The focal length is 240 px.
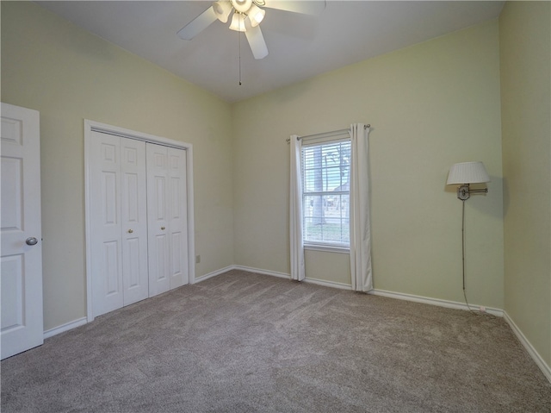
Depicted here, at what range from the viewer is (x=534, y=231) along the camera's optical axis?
5.85 ft

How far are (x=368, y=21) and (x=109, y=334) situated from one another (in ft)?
12.9

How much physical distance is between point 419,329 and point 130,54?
14.1 feet

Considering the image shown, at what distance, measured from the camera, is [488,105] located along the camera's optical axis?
7.90ft

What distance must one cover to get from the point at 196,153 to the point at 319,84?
2.08 meters

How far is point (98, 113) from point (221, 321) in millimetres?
2549

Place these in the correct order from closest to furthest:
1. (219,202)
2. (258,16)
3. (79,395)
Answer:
(79,395) < (258,16) < (219,202)

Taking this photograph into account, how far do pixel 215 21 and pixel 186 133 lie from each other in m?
1.53

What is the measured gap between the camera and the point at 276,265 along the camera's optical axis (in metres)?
3.85

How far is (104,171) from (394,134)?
3.39m

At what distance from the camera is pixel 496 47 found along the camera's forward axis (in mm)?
2369

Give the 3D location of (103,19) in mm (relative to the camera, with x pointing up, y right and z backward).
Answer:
(1820, -1673, -2291)

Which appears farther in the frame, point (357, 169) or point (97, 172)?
point (357, 169)

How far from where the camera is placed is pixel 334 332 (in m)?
2.18

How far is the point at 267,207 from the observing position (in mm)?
3912

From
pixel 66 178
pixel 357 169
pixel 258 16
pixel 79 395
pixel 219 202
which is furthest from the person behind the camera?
pixel 219 202

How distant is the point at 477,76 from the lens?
8.04 ft

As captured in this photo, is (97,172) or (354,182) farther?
(354,182)

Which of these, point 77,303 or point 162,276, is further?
point 162,276

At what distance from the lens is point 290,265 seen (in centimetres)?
363

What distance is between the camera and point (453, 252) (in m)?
2.60

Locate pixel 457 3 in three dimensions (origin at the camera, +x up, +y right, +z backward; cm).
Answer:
(187, 168, -216)

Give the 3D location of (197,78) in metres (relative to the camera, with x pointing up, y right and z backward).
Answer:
(1.85, -1.13, -3.42)
